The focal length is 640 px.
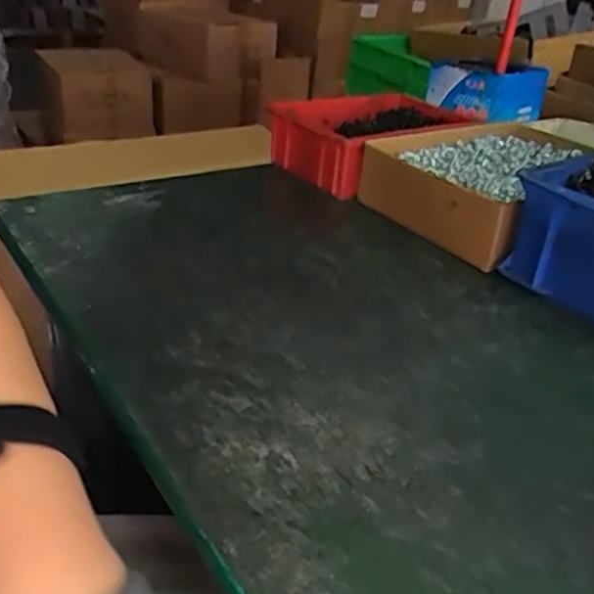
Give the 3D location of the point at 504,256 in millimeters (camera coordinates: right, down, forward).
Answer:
(158, -30, 492)

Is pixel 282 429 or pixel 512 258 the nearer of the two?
pixel 282 429

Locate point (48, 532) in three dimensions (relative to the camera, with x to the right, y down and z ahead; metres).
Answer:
(-0.096, 0.091, 0.244)

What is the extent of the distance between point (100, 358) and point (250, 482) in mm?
130

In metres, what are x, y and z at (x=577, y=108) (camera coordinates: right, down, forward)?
(0.392, -0.264, 0.907)

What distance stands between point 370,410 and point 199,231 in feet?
0.801

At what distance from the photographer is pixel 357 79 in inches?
53.69

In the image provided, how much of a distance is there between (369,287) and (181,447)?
0.674 feet

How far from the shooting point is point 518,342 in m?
0.409

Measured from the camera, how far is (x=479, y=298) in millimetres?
463

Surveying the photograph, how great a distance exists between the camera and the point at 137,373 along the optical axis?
35.1cm

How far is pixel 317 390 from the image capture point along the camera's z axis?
350 millimetres

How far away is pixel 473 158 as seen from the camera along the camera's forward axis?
64.6 cm

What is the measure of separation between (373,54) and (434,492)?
1.124 meters

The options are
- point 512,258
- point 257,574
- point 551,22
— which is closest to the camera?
point 257,574

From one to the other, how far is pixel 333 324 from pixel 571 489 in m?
0.167

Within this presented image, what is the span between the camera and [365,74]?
132.5cm

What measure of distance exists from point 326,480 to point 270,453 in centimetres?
3.0

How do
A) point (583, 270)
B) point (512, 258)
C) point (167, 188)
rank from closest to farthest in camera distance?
1. point (583, 270)
2. point (512, 258)
3. point (167, 188)

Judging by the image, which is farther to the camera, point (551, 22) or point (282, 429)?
point (551, 22)

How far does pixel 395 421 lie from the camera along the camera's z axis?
335 mm

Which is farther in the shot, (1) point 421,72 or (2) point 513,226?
(1) point 421,72

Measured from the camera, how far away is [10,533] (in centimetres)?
23.8
